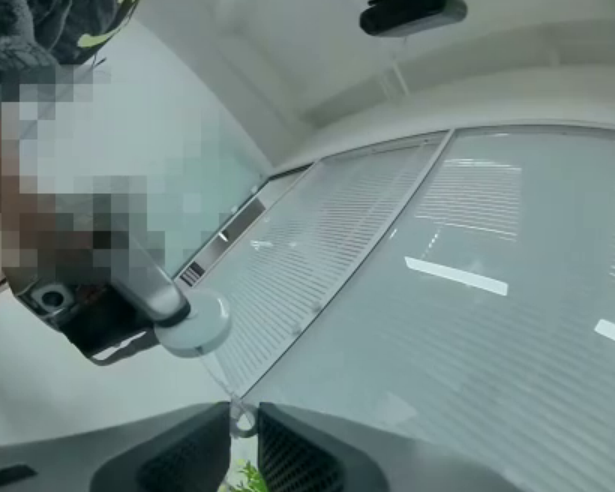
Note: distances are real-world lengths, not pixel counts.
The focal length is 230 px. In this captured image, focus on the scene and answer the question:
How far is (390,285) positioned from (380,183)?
61.4 centimetres

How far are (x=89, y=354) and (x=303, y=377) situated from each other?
533mm

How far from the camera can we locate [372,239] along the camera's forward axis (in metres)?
0.814

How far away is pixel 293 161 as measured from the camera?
2.261 metres

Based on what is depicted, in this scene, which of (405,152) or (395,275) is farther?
(405,152)

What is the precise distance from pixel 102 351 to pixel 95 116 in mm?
2590

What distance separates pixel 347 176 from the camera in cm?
137.5

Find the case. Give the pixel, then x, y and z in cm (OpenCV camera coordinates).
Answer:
(192, 329), at (-7.0, 5.1, 12.0)

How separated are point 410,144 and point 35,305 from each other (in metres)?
1.520

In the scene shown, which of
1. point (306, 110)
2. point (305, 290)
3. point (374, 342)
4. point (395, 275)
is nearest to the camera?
point (374, 342)

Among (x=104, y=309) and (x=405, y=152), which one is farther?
(x=405, y=152)

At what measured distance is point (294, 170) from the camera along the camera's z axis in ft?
6.938

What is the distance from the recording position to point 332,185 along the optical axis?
4.553 ft

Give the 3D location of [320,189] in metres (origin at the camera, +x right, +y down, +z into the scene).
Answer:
(0.084, -0.347, 1.442)

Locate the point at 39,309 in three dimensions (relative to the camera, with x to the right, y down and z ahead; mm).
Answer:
(-214, 41, 97)

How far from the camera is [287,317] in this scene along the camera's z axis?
74.6cm

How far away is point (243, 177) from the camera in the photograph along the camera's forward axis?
2412mm

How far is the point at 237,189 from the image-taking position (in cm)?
238.5
